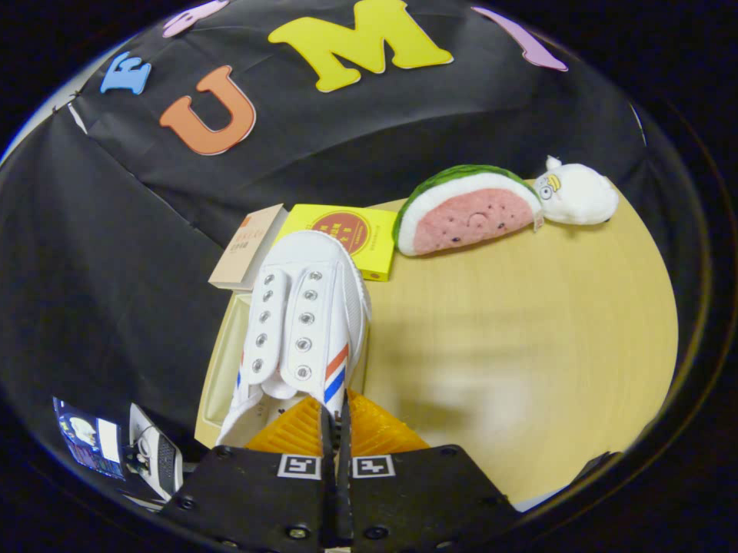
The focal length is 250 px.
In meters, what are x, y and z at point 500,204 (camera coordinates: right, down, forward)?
(0.233, -0.143, 0.371)

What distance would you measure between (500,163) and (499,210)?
31.9 cm

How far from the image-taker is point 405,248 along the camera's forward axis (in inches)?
18.73

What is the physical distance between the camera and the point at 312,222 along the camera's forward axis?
21.24 inches

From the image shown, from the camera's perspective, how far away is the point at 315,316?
14.1cm

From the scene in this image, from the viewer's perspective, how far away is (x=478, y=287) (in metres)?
0.41

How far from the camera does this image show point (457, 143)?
20.50 inches

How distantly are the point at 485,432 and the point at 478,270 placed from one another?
0.31 m

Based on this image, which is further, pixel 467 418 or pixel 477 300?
pixel 477 300

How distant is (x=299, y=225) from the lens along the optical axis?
1.765 feet

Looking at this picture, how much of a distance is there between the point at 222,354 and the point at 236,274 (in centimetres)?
24.4

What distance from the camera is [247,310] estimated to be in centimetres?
40.8

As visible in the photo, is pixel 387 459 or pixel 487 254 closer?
pixel 387 459

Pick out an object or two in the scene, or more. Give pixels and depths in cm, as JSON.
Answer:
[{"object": "box", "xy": [219, 368], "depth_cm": 32.0}]

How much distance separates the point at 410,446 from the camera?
0.08m

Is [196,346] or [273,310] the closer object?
[273,310]

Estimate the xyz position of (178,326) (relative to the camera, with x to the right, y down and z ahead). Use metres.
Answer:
(-0.756, 0.230, 0.758)

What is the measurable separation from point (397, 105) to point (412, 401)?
0.69 meters
